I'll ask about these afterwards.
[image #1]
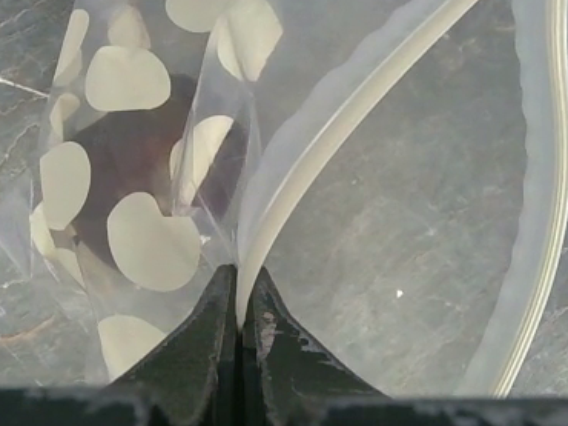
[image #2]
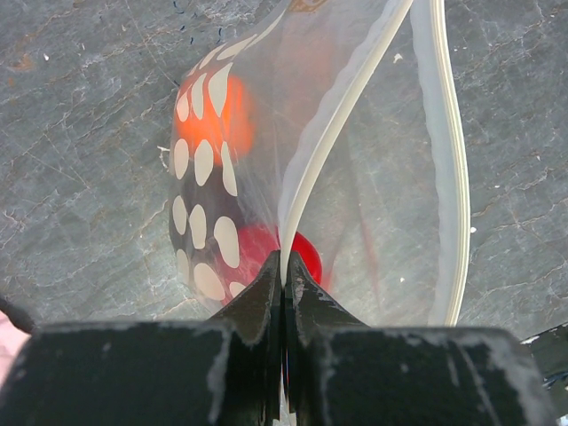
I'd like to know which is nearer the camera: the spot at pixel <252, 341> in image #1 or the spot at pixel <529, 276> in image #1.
The spot at pixel <252, 341> in image #1
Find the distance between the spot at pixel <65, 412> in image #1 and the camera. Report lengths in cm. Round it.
3 cm
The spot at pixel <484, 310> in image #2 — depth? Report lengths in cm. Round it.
39 cm
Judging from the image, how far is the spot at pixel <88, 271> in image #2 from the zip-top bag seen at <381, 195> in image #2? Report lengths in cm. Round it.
30 cm
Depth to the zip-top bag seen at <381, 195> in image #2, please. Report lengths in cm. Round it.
37 cm
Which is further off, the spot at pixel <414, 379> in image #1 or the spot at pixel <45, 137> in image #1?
The spot at pixel <414, 379> in image #1
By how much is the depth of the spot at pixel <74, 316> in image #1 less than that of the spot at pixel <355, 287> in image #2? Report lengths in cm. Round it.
5 cm
